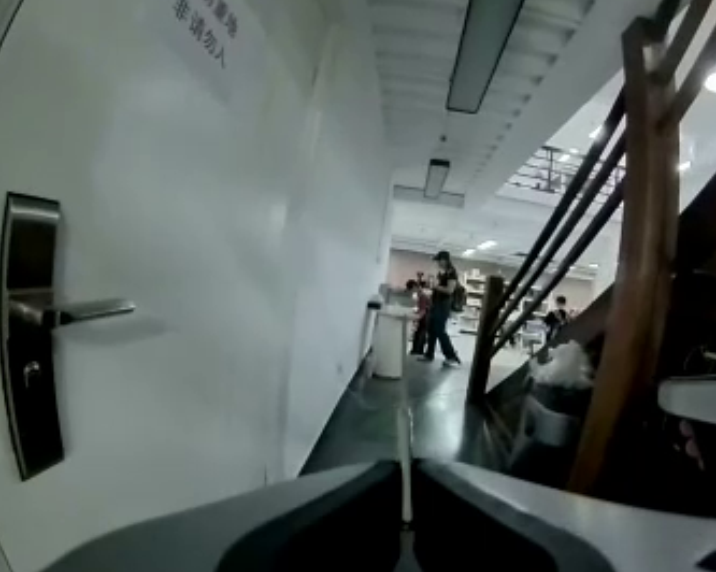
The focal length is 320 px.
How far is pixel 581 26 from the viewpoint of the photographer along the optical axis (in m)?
1.222

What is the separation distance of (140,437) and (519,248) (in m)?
5.424

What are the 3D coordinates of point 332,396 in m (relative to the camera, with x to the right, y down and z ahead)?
(-0.194, 0.793, 2.254)

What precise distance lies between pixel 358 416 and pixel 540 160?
442.3 centimetres

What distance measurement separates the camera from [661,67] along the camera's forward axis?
825 mm

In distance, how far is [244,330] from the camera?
87.9cm

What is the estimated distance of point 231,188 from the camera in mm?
733

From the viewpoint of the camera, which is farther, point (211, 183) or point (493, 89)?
point (493, 89)

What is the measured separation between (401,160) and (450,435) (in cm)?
329.4

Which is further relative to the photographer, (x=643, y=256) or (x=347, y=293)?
(x=347, y=293)

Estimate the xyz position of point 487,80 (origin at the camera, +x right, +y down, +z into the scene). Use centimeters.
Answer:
(69.1, -116.6, 157.1)

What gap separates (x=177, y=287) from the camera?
59.2 centimetres

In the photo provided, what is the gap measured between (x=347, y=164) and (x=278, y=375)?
49.25 inches

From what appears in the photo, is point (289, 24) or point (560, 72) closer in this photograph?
point (289, 24)

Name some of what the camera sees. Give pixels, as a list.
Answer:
- lever handle [91,315]
- thin pale key [405,444]

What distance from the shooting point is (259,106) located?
77.7 centimetres

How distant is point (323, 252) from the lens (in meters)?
1.600

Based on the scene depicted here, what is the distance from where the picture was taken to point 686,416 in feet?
0.481
